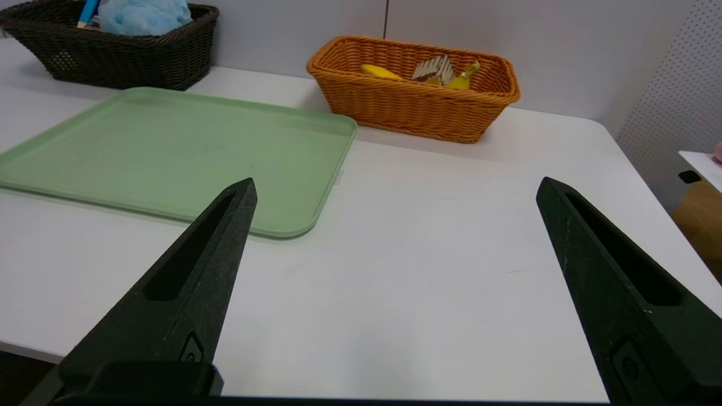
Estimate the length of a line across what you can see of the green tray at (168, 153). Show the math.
True span ≈ 37.8 cm
Opposite edges: (32, 137), (335, 180)
Apparent span = √((335 − 32)² + (180 − 137)²) = 306 px
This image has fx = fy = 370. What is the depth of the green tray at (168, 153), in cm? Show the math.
Distance from the camera = focal length × true span ÷ apparent span = 370 × 37.8 ÷ 306 = 45.7 cm
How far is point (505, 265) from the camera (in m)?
0.351
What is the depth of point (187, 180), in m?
0.418
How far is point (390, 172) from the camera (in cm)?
46.6
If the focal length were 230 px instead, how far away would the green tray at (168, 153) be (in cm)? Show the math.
Distance from the camera = focal length × true span ÷ apparent span = 230 × 37.8 ÷ 306 = 28.4 cm
